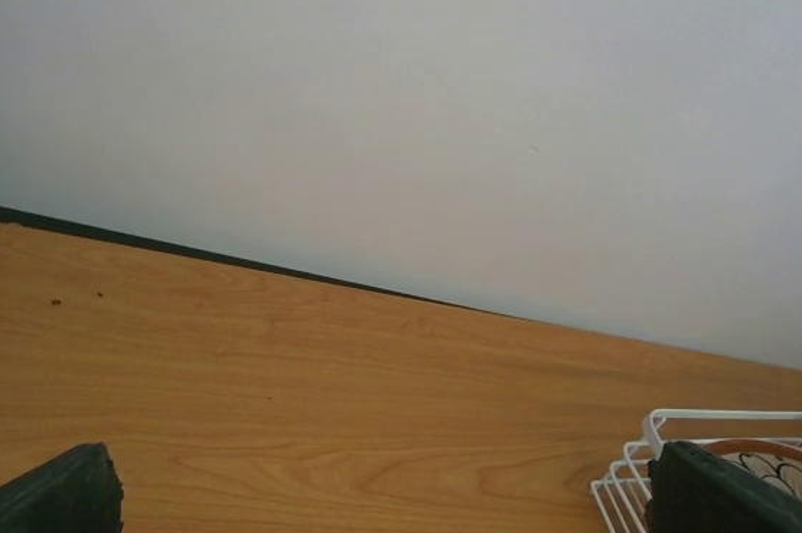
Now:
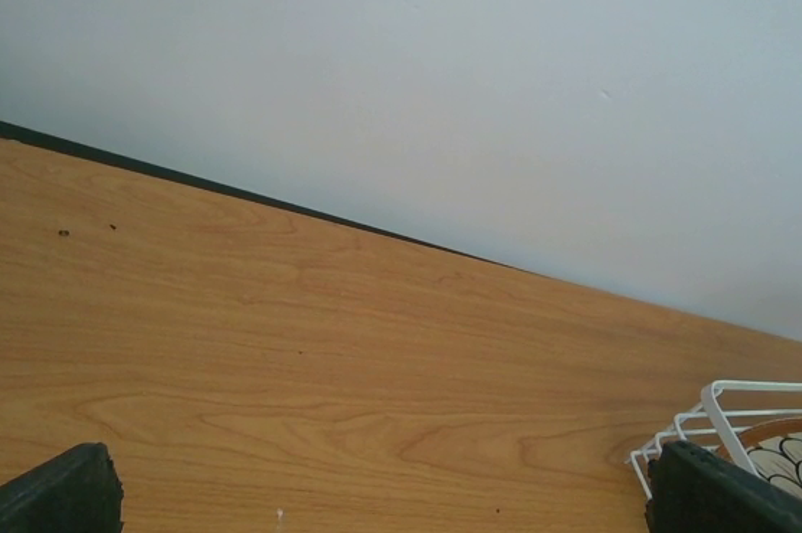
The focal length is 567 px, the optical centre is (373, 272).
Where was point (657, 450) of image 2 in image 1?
[612, 479]
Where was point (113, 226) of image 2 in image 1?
[100, 294]
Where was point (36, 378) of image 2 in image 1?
[30, 431]
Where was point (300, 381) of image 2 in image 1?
[269, 424]
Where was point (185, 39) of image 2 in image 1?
[158, 129]
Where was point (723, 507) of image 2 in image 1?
on the gripper
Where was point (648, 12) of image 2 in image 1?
[559, 80]
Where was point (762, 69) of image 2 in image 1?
[672, 121]
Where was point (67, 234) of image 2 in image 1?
[59, 303]
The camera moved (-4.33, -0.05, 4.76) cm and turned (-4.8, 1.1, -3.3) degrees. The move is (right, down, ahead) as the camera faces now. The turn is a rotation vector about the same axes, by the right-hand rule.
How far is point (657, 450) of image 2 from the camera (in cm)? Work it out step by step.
Same point in image 1: (612, 479)
Lens distortion: small
Without the rotation = (612, 479) rotated by (4.8, -1.1, 3.3) degrees = (583, 438)
Parallax in x = 583 - 657 = -74 px
Pixels from centre = 583 - 373 = 210 px
Depth = (focal length * move right - pixels from centre * move ahead) / parallax = (567 * (-4.33) - 210 * 4.76) / (-74) = (-2455.11 - 999.6) / (-74) = -3454.71 / (-74) = 46.7 cm
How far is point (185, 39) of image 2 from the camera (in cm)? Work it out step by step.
Same point in image 1: (158, 129)
Lens distortion: small
Without the rotation = (158, 129) rotated by (4.8, -1.1, 3.3) degrees = (150, 63)
Parallax in x = 150 - 185 = -35 px
Pixels from centre = 150 - 373 = -223 px
Depth = (focal length * move right - pixels from centre * move ahead) / parallax = (567 * (-4.33) - (-223) * 4.76) / (-35) = (-2455.11 - (-1061.48)) / (-35) = -1393.63 / (-35) = 39.8 cm
